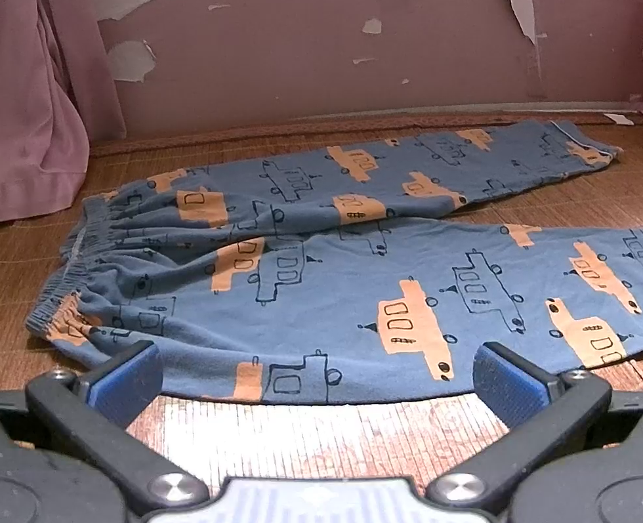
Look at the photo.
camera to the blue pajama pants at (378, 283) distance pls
Approx. 14.3 in.

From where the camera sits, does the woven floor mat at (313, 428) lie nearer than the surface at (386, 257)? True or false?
True.

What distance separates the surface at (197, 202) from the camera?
Approx. 16.5 in.

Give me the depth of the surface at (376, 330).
Approx. 12.7 in.

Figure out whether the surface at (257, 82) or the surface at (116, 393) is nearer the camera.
The surface at (116, 393).

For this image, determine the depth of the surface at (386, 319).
Approx. 13.0 in.

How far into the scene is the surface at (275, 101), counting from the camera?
Approx. 26.2 in.

